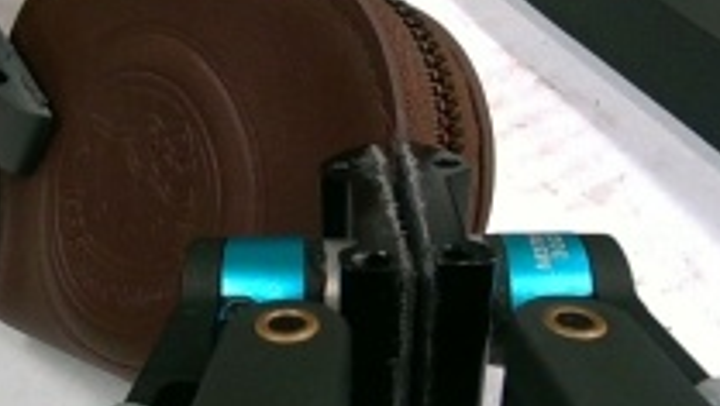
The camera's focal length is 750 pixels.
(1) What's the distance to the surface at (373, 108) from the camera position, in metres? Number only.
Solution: 0.109
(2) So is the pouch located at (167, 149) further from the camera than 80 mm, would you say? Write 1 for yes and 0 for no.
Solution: 1
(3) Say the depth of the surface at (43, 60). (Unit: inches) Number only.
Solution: 6.0
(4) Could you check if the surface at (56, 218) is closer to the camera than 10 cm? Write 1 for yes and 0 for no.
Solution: 0
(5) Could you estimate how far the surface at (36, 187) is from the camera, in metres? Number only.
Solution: 0.151
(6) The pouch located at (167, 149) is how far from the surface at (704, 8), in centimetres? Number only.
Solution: 21.4
